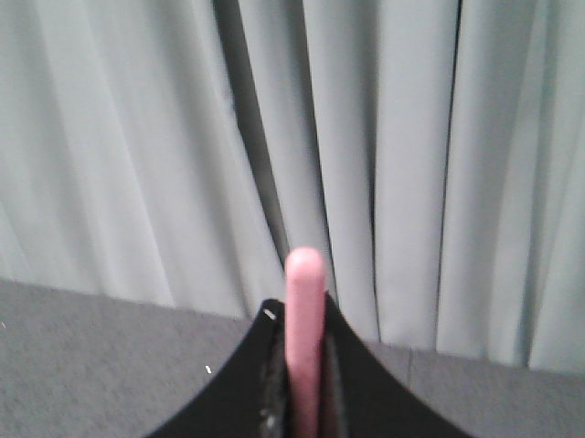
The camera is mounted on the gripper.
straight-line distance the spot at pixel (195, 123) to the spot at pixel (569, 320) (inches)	19.5
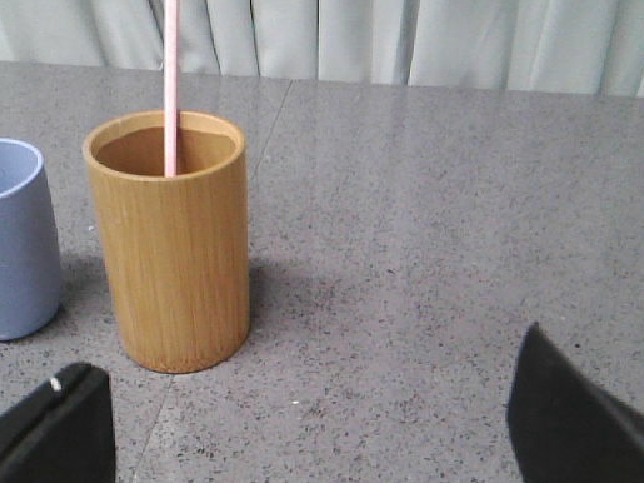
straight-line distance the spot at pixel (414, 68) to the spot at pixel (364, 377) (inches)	18.4
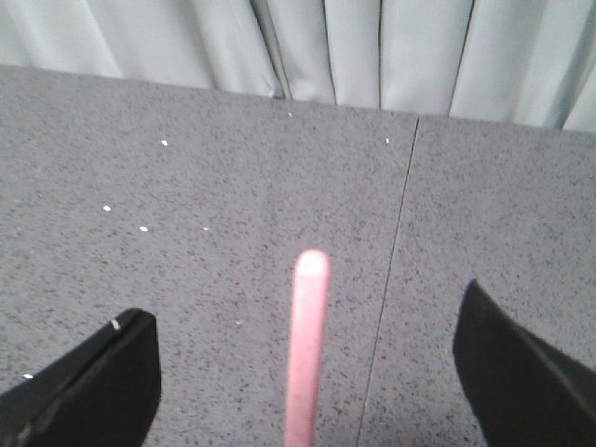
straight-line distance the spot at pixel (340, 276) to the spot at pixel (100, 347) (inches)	10.5
